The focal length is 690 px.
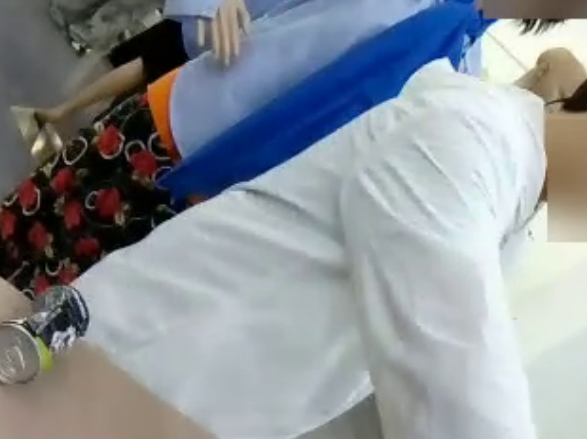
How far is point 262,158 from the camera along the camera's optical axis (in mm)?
1096

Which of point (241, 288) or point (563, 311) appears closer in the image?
point (241, 288)

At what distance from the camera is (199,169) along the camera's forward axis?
1110 mm

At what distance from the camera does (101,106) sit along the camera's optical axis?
99.68 inches

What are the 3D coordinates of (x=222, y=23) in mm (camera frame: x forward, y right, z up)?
(1062, -116, 311)

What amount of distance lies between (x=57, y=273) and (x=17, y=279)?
0.104 metres

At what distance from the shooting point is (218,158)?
109.8 centimetres

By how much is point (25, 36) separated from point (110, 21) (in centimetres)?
57.7

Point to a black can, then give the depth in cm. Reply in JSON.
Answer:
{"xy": [33, 337], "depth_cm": 49.9}

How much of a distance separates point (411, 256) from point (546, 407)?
7.951 ft

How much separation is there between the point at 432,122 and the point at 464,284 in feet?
0.585

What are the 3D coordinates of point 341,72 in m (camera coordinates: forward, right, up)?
(1.065, 0.073, 0.232)

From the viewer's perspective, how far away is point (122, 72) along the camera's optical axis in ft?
8.272

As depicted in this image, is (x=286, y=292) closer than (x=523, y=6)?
Yes

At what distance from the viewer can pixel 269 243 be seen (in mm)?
723

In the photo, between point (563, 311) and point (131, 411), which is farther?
point (563, 311)

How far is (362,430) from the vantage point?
2.479m

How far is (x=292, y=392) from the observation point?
0.800 metres
